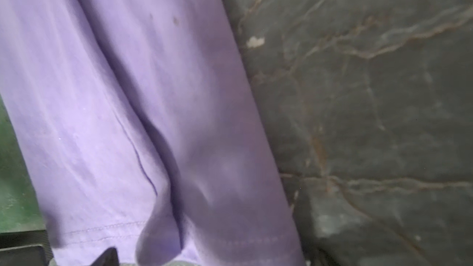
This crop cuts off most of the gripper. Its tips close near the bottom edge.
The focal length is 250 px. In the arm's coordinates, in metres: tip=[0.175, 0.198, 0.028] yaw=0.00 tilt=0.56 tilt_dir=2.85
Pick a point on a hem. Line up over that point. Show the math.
Hem: at (252, 264)
Where the gripper would land: (216, 254)
Offset right in the picture ≈ 0.014 m
Offset up in the picture ≈ 0.000 m
Picture right, in the arm's axes = (cos(yaw), sin(yaw)) = (cos(0.00), sin(0.00)) = (1.000, 0.000)
Picture up, in the arm's axes = (-sin(yaw), cos(yaw)) = (0.000, 1.000)
Move = offset right · picture right + offset up · picture up = 0.014 · (1.000, 0.000) + 0.000 · (0.000, 1.000) = (0.014, 0.000) m
Target = tip + move = (0.175, 0.198) + (0.014, 0.000) = (0.189, 0.198) m
Distance to move = √(0.014² + 0.000²) = 0.014 m
Lined up to begin with (within 0.02 m)? 0.014 < 0.02, so yes
